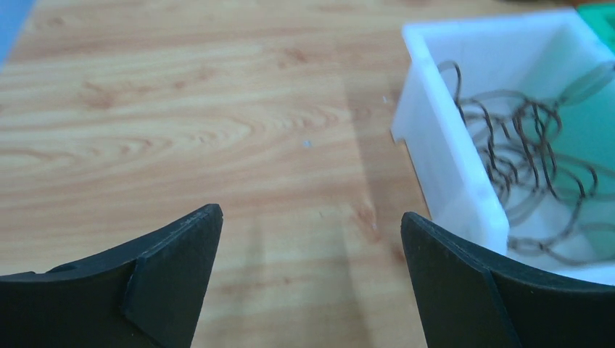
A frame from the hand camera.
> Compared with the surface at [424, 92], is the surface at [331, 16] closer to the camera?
No
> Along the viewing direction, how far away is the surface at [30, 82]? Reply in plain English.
That's 29.5 centimetres.
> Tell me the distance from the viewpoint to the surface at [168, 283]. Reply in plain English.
It's roughly 9.8 centimetres from the lens.
